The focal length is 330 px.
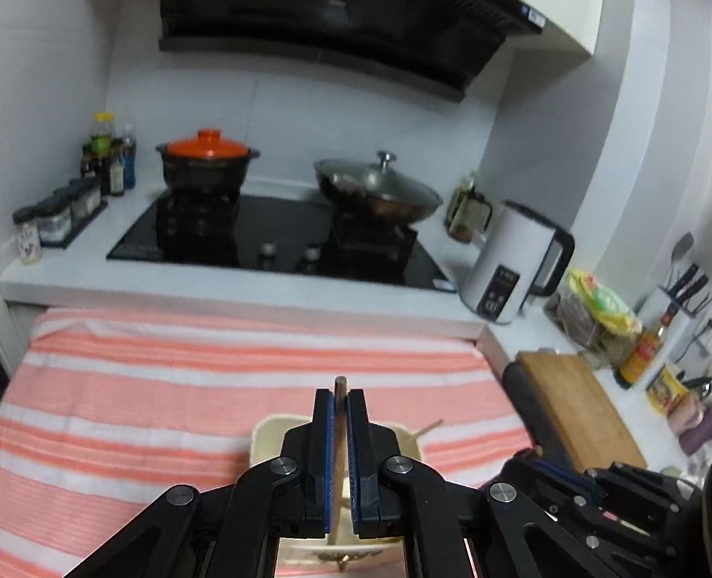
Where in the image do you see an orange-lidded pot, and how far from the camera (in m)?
(206,163), 0.605 m

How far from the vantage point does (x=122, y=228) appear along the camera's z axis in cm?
61.9

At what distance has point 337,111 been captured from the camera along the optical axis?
35.82 inches

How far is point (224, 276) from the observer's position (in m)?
0.566

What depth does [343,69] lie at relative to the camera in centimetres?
83.7

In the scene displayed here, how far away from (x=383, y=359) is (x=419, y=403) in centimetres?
10.3

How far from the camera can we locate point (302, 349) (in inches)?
20.85

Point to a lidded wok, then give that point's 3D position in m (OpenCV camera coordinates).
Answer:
[377, 186], at (0.047, -0.221, 0.696)

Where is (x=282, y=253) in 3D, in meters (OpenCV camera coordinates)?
(-0.152, -0.076, 0.682)

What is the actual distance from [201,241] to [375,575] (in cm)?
66.3

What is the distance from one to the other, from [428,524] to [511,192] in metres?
1.048

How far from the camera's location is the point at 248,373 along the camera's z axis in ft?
1.528

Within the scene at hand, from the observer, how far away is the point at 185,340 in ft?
1.536

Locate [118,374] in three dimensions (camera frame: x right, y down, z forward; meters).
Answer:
(-0.345, 0.119, 0.382)

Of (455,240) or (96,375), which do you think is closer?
(96,375)

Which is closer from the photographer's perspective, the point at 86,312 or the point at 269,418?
the point at 269,418

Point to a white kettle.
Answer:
[512,262]

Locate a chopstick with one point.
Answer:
(340, 386)

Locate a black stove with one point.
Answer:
(274, 237)

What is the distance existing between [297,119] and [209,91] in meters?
0.286

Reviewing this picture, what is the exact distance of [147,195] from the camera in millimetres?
798

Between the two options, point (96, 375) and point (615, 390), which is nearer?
point (96, 375)
